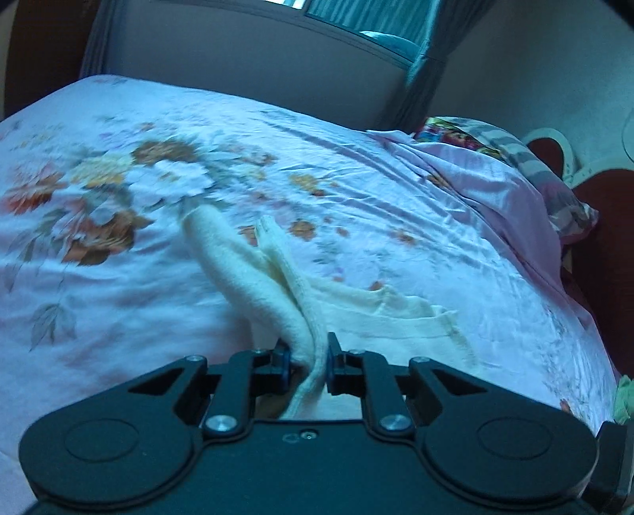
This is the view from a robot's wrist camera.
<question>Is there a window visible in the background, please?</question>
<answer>Yes, there is a window at the top of the picture.</answer>
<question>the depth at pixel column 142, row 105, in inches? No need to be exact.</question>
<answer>about 24 in</answer>
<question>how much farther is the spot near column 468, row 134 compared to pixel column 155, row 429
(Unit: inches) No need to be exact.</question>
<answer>about 33 in</answer>
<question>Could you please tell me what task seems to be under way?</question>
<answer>The gripper seems to be handling a pale piece of cloth, perhaps to fold or pick it up.</answer>
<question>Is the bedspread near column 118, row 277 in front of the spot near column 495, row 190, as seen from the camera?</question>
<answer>yes</answer>
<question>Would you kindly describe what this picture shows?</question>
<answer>A black two-jawed gripper pinches a pale cream cloth over a bed with a floral cover, with a window and curtains in the background.</answer>
